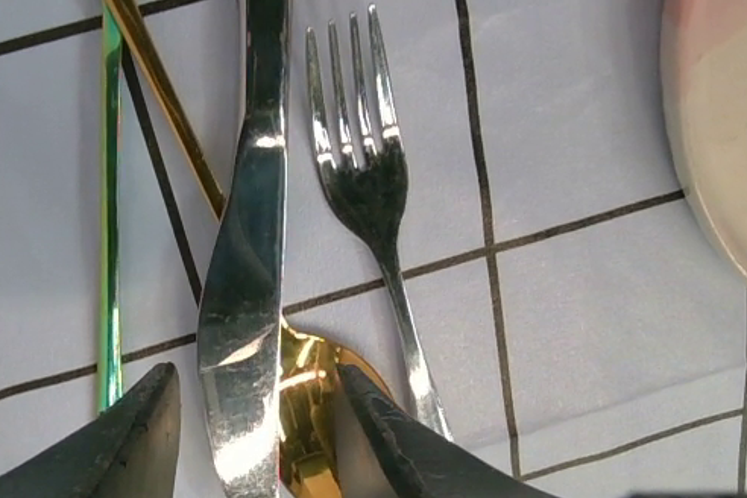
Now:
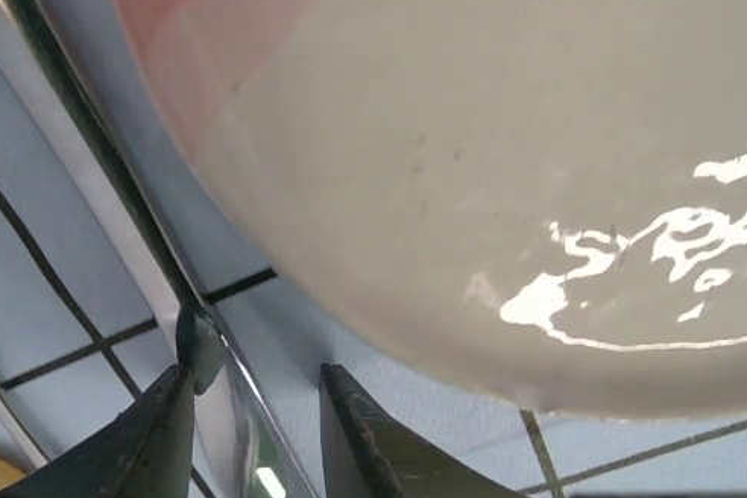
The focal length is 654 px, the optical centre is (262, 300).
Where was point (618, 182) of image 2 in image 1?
out of view
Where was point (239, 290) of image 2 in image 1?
[609, 218]
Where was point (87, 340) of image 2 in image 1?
[480, 244]
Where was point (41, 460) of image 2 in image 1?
[395, 355]
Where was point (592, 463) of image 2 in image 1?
out of view
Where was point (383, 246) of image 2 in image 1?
[738, 192]
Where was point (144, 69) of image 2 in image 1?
[670, 25]
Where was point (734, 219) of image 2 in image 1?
out of view
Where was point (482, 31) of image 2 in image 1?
out of view
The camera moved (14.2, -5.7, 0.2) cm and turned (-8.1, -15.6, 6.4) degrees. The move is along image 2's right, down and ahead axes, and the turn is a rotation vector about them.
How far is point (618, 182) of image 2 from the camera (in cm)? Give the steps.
Match in image 1: out of view, so can't triangulate
Depth ≈ 11.9 cm
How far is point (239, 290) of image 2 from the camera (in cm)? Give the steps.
Match in image 1: (609, 218)
Lens distortion: small
With the camera's turn undone = (609, 218) rotated by (8.1, 15.6, -6.4) degrees = (883, 31)
Parallax in x = 883 − 239 = 644 px
Pixels from centre = 883 − 262 = 621 px
Depth = (focal length × move right − pixels from centre × move ahead) / parallax = (654 × 14.2 − 621 × 0.2) / 644 = (9286.8 − 124.2) / 644 = 9162.6 / 644 = 14.2 cm
